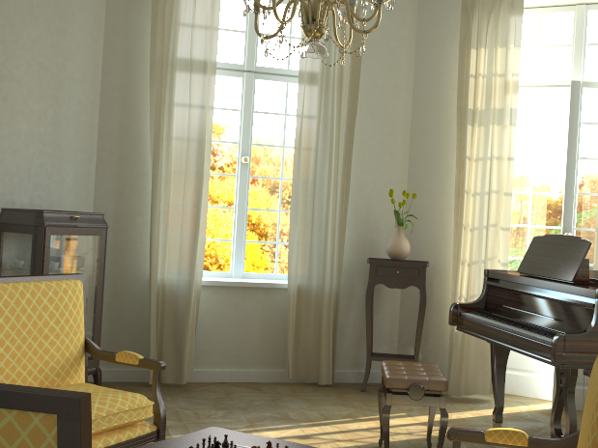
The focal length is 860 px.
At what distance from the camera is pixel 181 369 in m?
7.01

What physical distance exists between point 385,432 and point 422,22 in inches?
160

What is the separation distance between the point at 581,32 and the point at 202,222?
3573 millimetres

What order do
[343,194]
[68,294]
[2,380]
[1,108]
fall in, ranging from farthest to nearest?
[343,194], [1,108], [68,294], [2,380]

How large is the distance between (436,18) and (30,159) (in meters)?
3.63

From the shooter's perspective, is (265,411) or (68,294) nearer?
(68,294)

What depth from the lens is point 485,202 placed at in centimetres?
707

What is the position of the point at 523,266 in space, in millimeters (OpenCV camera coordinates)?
(1488, 280, 5611)

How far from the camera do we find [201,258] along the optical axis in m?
7.13

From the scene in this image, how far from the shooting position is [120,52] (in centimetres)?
711

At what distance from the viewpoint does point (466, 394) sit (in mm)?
7183

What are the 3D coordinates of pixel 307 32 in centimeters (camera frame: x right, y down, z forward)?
(4, -80, 359)

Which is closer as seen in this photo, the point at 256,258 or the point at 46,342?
the point at 46,342

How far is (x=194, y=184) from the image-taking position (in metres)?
7.04

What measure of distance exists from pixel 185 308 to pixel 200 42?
2.18 meters

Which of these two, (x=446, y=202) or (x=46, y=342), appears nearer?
(x=46, y=342)

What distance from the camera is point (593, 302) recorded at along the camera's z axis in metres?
4.70

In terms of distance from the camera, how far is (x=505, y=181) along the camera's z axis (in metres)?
6.98

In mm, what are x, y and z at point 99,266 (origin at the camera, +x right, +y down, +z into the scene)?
(-1466, 310, 6453)

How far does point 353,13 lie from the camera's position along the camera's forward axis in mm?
3649

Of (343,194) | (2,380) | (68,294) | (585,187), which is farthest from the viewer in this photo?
(343,194)

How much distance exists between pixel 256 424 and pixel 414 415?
4.13 ft

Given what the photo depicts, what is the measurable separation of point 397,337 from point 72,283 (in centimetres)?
387
